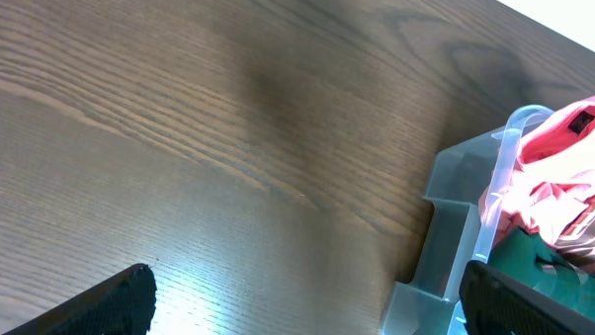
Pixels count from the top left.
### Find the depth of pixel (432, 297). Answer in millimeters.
307 millimeters

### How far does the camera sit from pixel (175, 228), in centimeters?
33.5 centimeters

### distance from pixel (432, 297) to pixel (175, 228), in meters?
0.266 meters

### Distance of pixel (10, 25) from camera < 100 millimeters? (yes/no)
no

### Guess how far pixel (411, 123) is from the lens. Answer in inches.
15.5 inches

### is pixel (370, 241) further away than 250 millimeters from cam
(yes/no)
yes

